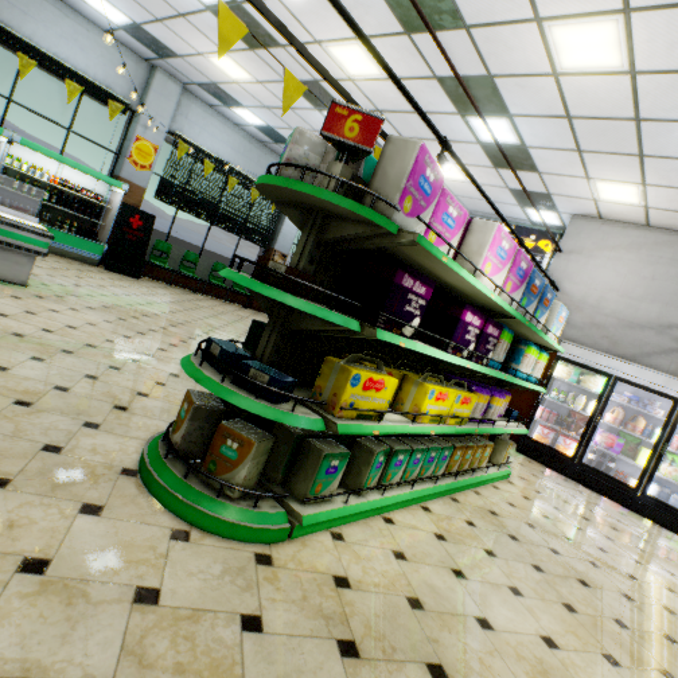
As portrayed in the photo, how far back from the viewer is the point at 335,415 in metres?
2.60

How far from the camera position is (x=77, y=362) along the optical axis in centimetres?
411

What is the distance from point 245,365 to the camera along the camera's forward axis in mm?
2498

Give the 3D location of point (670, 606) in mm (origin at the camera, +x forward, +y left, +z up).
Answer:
(3583, -2941, -2369)

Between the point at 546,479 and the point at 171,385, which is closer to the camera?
the point at 171,385

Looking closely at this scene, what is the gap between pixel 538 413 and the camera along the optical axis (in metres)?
7.94

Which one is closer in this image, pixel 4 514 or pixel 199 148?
pixel 4 514

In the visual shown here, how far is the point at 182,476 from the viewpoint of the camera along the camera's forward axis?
252cm

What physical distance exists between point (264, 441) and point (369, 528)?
3.67 ft

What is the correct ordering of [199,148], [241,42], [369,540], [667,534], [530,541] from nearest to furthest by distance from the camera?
[369,540] < [530,541] < [667,534] < [241,42] < [199,148]

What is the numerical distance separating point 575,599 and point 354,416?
224 centimetres

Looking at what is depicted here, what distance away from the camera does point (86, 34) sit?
9884 mm

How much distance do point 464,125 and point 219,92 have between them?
6489 mm

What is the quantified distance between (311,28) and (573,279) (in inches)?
263

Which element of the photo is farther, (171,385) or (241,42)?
(241,42)

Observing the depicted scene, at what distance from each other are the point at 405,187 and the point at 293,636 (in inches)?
90.0

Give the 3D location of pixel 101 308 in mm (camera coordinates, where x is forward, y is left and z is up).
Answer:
(6613, 3465, 439)

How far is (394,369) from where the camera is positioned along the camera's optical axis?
11.7 feet

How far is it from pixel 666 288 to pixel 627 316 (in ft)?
2.67

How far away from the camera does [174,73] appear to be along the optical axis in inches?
424

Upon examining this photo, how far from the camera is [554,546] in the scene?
3.95 metres

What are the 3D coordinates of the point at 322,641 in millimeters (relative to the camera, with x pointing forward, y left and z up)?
(1888, 69, -1328)

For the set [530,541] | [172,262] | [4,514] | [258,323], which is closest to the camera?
[4,514]
